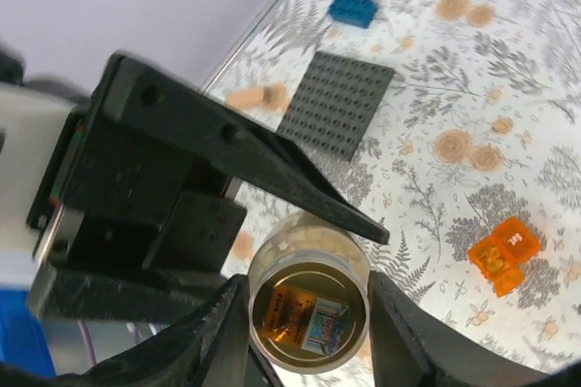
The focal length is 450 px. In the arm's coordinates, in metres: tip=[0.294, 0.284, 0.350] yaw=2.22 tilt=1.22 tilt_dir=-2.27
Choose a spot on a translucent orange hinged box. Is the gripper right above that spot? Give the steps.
Translucent orange hinged box: pixel (509, 247)
Where the gripper would land: (309, 280)
Error right in the picture ≈ 0.026 m
Error up in the picture ≈ 0.074 m
Picture right, in the arm's axes = (cos(yaw), sin(yaw)) = (cos(2.22), sin(2.22)) = (-0.605, 0.797)
Picture up, in the arm's axes = (-sin(yaw), cos(yaw)) = (-0.797, -0.605)
Move = error right · picture right + error up · picture up = 0.026 · (-0.605, 0.797) + 0.074 · (-0.797, -0.605) = (-0.075, -0.024) m
Goal = tip + move = (0.294, 0.284) + (-0.075, -0.024) = (0.219, 0.260) m
Length of the move = √((-0.075)² + (-0.024)²) = 0.079 m
Lined up (within 0.02 m)? 0.079 ≥ 0.02, so no
